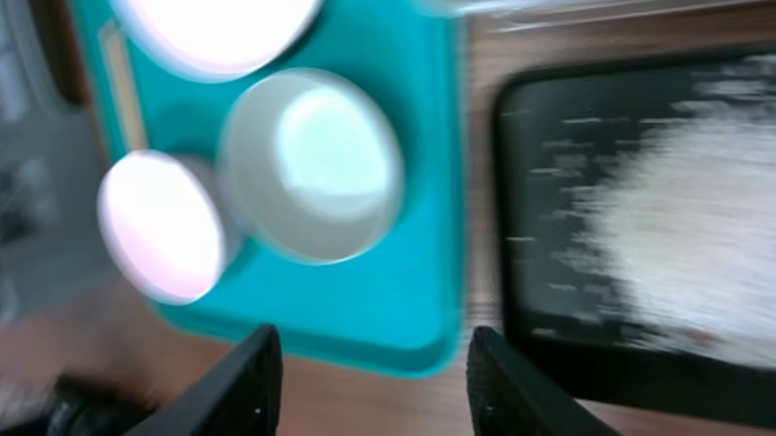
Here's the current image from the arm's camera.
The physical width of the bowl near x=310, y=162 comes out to 11.6 centimeters.
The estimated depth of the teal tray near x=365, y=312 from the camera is 34.6 centimeters.
